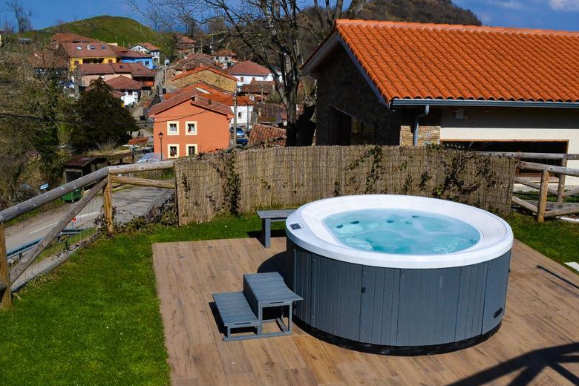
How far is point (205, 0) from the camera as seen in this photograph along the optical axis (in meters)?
22.0

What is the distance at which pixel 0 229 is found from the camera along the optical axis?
7.28 m

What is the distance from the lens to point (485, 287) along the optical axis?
6.69 metres

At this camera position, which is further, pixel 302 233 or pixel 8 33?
pixel 8 33

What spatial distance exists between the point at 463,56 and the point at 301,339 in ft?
36.1

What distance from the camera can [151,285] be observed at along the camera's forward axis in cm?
867

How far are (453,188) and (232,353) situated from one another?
23.8 feet

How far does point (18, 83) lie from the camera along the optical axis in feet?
111

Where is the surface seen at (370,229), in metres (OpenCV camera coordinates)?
(1.22, 0.55, 9.32)

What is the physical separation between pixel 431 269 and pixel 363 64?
8.99 metres

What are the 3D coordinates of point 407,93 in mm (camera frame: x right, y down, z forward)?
(2525, -2126, 13161)

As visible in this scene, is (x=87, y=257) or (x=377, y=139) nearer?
(x=87, y=257)

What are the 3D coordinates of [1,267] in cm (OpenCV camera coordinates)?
(-331, 87, 745)

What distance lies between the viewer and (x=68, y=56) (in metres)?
63.5

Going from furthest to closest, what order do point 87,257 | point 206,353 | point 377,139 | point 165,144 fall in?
1. point 165,144
2. point 377,139
3. point 87,257
4. point 206,353

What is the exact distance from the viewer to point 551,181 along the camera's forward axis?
1470cm

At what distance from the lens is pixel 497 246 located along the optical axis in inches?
267

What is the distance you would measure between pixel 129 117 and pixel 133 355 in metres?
57.5

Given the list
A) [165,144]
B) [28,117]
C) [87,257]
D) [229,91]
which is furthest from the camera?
[229,91]

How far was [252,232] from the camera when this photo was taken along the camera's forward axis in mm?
11288

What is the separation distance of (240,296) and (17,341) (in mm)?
2432

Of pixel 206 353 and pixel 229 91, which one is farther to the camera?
pixel 229 91

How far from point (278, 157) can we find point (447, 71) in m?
5.05
